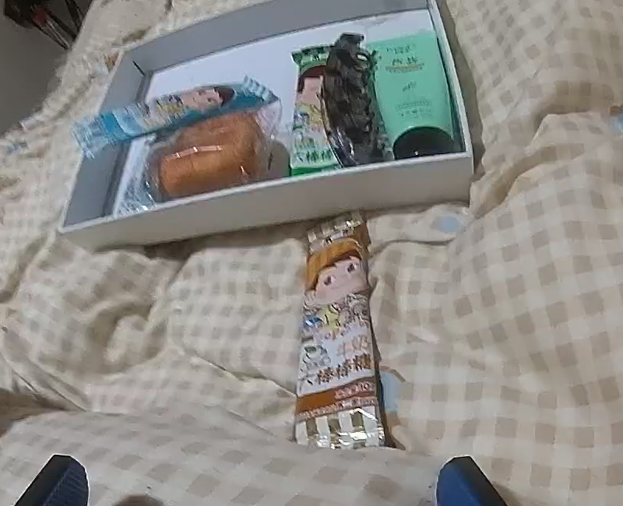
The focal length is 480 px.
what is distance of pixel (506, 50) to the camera I'd say 24.5cm.
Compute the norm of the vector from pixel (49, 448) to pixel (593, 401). Close to 19.2cm.
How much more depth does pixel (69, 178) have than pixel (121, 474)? Looks like 23.2cm.
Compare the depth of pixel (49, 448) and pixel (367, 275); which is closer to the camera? That's pixel (49, 448).
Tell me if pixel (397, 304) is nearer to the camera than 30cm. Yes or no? Yes
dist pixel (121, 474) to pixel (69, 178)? Roughly 30.0cm.
